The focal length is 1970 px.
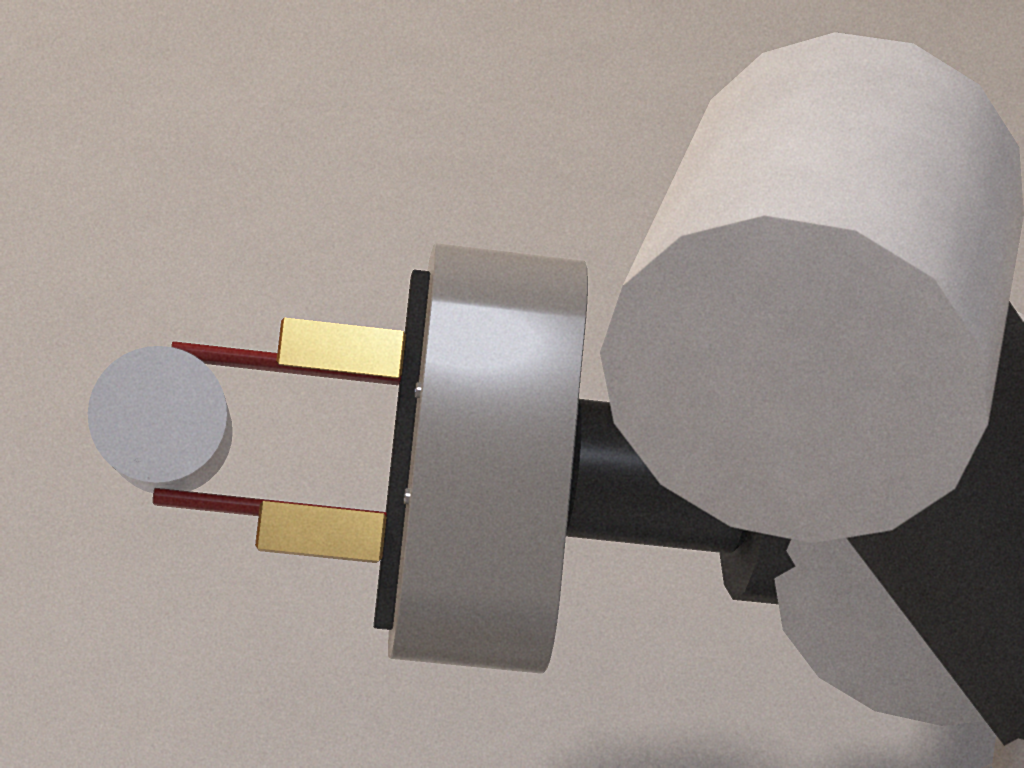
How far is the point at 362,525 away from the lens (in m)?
0.633

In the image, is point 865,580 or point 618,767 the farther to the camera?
point 618,767

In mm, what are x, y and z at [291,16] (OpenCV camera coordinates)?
(-138, -230, 1236)

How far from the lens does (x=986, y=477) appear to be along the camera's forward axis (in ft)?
1.708

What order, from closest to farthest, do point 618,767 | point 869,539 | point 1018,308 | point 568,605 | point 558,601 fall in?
point 869,539, point 558,601, point 618,767, point 568,605, point 1018,308

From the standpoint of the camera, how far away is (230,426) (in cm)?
64.8

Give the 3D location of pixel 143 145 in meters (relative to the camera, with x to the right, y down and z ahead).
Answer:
(-0.205, -0.133, 1.097)

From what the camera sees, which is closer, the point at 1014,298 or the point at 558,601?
the point at 558,601

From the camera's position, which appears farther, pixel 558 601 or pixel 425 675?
pixel 425 675

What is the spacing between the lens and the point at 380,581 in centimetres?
63.5

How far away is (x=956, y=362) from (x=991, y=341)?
20 mm

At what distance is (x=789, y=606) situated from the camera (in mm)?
638

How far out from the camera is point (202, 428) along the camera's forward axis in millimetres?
615

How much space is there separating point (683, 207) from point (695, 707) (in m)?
0.293

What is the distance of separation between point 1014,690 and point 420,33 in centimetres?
75.6

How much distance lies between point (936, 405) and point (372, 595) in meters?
0.354

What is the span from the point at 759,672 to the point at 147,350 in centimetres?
28.0

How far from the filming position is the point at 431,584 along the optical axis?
613 millimetres

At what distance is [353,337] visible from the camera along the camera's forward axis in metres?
0.641

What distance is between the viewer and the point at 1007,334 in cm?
52.4

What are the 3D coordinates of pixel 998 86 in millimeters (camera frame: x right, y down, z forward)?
(288, -176, 1166)

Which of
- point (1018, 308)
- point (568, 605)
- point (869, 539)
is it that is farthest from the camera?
point (1018, 308)

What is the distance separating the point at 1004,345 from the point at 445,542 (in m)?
0.187
